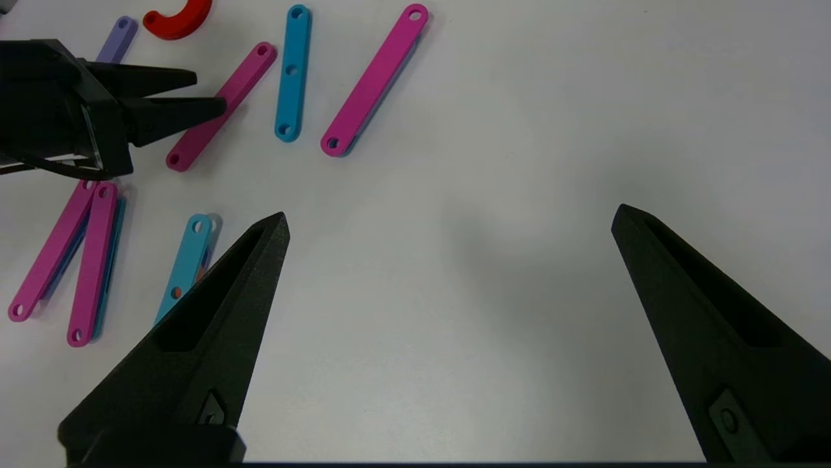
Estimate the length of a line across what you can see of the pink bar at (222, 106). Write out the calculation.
True size ≈ 12.7 cm
Endpoints: (172, 169), (271, 45)
Apparent size = √((271 - 172)² + (169 - 45)²) = 159 px
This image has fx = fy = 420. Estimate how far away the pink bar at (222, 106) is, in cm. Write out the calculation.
Depth = focal length · true size / apparent size = 420 · 12.7 / 159 = 33.5 cm
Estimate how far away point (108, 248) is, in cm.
33.2
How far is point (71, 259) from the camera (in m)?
0.345
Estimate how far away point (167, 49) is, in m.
0.374
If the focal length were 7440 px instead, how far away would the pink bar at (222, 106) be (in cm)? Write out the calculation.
Depth = focal length · true size / apparent size = 7440 · 12.7 / 159 = 594.3 cm
